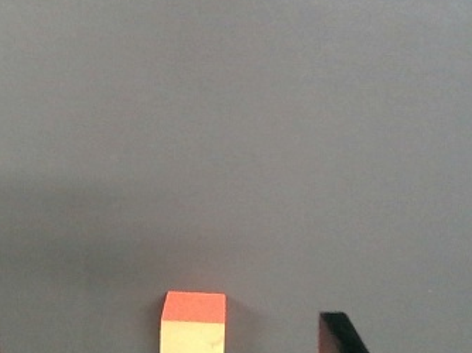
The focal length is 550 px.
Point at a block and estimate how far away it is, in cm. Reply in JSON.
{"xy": [194, 319], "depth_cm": 51.3}
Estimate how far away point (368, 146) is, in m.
0.53
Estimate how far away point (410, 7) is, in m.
0.50
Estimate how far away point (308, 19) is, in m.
0.51
